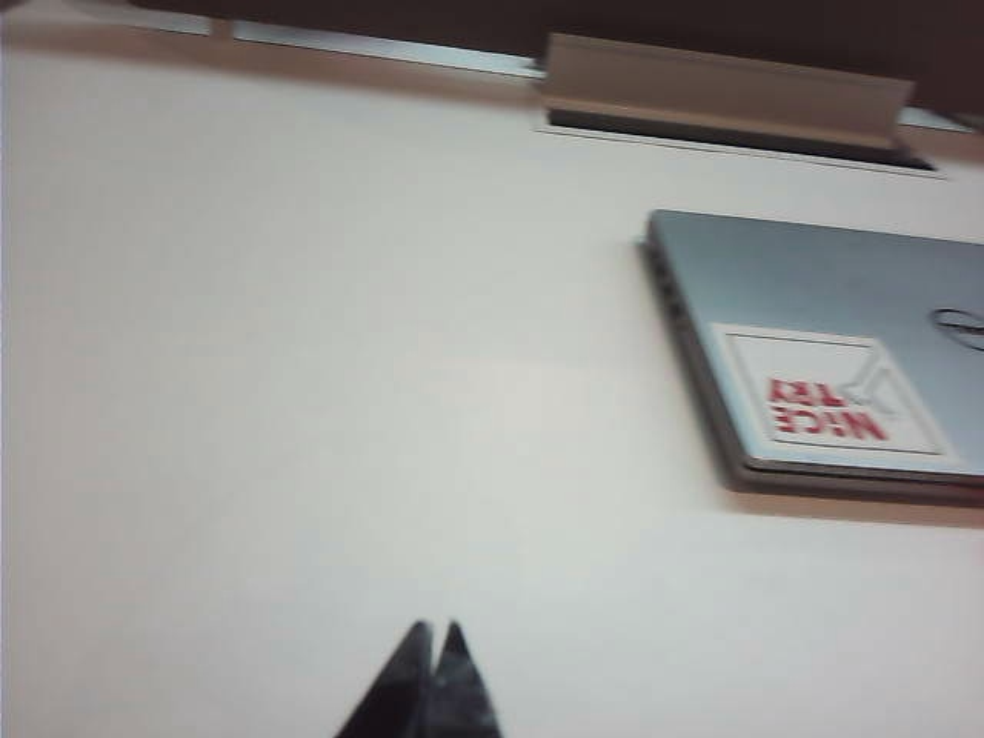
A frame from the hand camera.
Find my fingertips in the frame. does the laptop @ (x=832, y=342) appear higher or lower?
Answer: higher
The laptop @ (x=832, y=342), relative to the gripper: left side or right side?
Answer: right
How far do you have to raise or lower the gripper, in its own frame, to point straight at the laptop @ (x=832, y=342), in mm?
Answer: 87 down
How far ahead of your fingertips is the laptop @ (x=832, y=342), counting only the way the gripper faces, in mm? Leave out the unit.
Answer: 268
